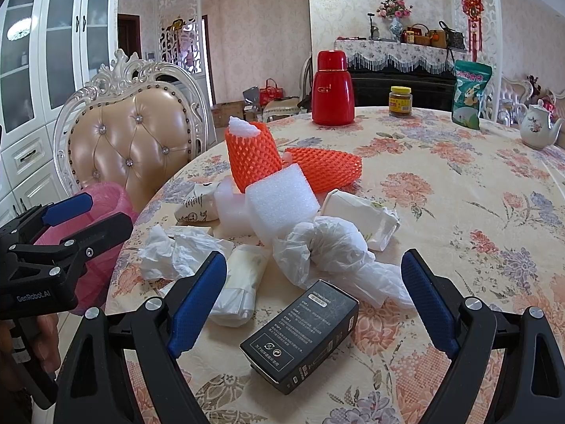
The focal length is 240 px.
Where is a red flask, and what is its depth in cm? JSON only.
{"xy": [331, 95], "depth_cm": 69.5}
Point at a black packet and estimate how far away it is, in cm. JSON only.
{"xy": [292, 345], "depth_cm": 13.5}
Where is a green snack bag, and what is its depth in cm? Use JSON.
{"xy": [472, 76], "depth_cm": 66.8}
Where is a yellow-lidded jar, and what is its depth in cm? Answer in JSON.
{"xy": [399, 97], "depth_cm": 80.0}
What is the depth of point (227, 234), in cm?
30.3
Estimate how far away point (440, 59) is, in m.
2.15
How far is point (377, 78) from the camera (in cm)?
221.3
